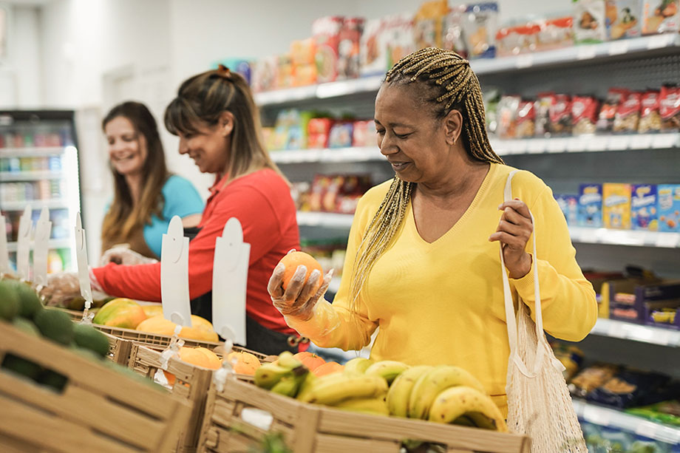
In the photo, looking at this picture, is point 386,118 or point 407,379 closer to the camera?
point 407,379

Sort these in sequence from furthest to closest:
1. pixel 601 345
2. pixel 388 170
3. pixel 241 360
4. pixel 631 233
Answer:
pixel 388 170 → pixel 601 345 → pixel 631 233 → pixel 241 360

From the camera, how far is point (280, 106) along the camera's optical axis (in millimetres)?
5543

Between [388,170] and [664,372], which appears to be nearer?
[664,372]

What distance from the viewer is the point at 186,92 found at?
2.30 meters

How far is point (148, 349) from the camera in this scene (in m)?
1.41

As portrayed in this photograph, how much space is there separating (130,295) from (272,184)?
0.56 meters

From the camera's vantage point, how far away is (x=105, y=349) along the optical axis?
1.23 m

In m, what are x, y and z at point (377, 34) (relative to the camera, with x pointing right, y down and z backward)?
(0.21, -1.08, -4.07)

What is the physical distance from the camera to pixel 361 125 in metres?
4.25

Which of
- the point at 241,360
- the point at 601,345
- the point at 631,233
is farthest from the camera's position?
the point at 601,345

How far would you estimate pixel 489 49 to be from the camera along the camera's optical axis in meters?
3.52

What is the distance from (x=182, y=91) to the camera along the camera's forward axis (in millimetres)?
2309

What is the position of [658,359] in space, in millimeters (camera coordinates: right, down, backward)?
(1516, 634, -3432)

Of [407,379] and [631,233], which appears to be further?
[631,233]

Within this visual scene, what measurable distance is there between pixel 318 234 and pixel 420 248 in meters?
3.90

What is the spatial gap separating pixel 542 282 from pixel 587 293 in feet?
0.47

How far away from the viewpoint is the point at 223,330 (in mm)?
1321

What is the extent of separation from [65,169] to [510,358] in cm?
596

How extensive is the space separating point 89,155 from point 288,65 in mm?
3147

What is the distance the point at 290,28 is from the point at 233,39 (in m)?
0.53

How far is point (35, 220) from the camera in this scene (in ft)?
22.3

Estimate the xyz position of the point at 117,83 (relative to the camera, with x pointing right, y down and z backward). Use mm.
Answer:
(-1945, -1249, -6309)
